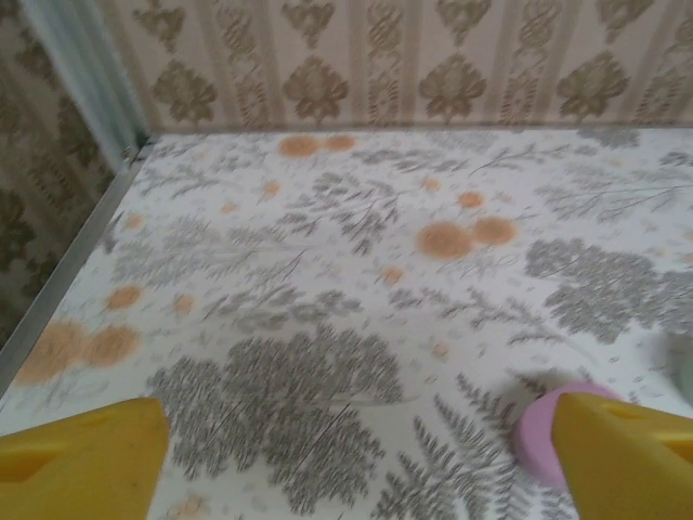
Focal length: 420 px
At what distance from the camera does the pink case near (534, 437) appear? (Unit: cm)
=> 20.0
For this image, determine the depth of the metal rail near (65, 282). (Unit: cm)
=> 31.1
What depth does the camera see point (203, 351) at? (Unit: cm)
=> 26.7
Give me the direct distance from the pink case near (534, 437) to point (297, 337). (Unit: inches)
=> 5.7
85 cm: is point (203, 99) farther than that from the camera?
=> no
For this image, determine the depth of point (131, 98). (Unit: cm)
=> 45.6
